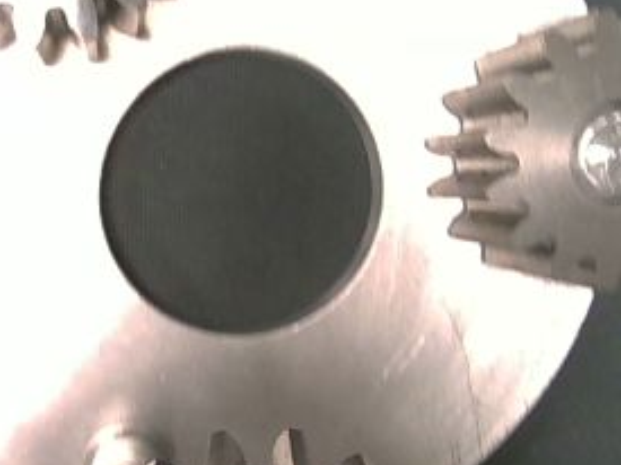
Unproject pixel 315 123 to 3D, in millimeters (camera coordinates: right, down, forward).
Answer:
(0, -20, 172)

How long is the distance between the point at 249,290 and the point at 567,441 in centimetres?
7.4

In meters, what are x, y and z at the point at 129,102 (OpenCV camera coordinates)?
(-0.032, -0.023, 0.158)

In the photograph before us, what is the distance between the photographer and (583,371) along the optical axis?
18.7 centimetres

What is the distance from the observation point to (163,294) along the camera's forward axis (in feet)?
0.543

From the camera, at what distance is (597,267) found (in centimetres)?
14.8

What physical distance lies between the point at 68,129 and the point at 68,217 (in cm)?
1.5

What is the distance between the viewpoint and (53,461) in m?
0.158

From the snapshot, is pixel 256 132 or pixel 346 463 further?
pixel 256 132

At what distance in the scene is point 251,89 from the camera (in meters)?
0.168

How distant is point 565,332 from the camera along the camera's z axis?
0.179 m

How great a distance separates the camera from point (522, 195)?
0.475 feet

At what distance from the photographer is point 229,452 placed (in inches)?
3.64

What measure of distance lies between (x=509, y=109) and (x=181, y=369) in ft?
0.234

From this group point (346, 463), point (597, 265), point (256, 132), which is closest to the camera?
point (346, 463)

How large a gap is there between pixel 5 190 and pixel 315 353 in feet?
0.212

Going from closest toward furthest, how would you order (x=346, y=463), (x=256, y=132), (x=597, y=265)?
(x=346, y=463) < (x=597, y=265) < (x=256, y=132)

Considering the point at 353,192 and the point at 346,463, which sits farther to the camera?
the point at 353,192

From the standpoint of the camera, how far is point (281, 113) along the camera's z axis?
170 millimetres

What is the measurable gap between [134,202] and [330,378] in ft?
0.164

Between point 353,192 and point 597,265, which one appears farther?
point 353,192

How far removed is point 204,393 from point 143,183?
4.1 cm

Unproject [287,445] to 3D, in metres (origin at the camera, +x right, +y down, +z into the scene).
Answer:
(-0.002, 0.022, 0.091)
